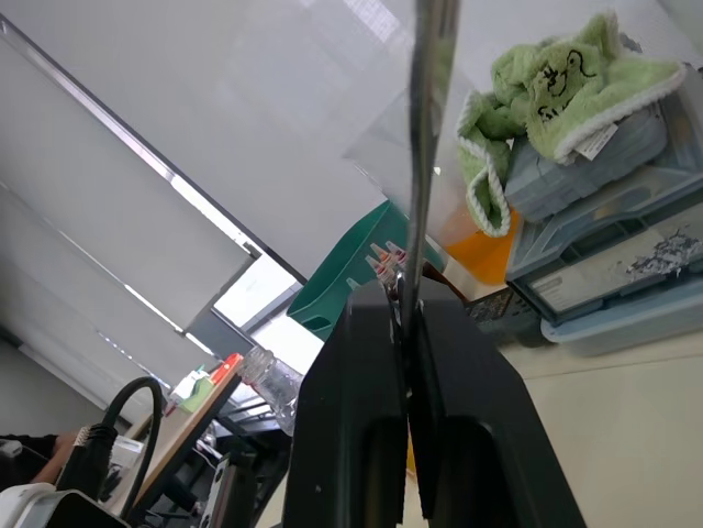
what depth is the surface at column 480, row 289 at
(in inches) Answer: 23.3 in.
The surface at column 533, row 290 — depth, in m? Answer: Depth: 0.358 m.
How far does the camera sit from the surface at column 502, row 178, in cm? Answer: The surface at column 502, row 178 sits about 37.1 cm away.
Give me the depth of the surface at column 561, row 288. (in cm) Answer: 34.4 cm from the camera.
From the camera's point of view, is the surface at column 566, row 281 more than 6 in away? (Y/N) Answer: Y
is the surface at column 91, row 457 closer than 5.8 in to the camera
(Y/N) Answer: N
